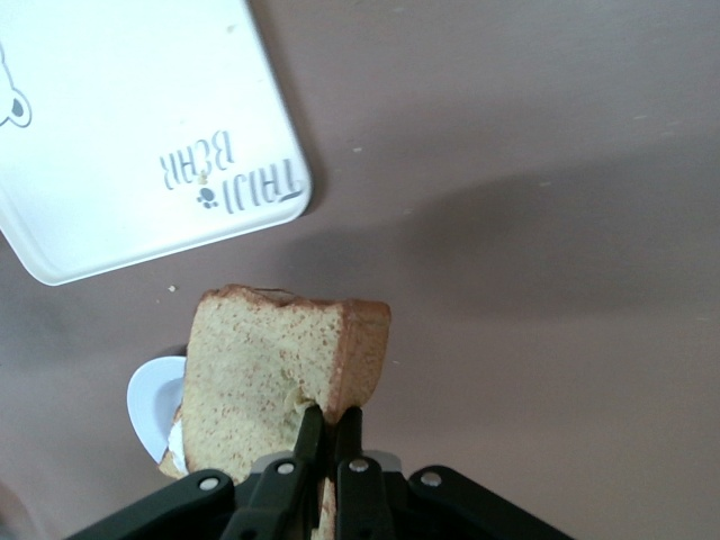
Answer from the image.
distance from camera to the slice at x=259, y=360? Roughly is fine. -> Around 0.16 m.
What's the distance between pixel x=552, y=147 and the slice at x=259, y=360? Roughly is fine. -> roughly 0.23 m
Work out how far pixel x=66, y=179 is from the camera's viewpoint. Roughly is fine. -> It's 0.42 m away.
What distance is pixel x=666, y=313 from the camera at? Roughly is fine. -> Looks like 0.30 m.
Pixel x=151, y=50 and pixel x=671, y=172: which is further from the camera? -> Pixel x=151, y=50 is the more distant one.
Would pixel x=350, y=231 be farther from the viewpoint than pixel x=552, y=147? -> Yes.
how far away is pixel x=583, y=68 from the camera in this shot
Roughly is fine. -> 0.26 m, roughly.
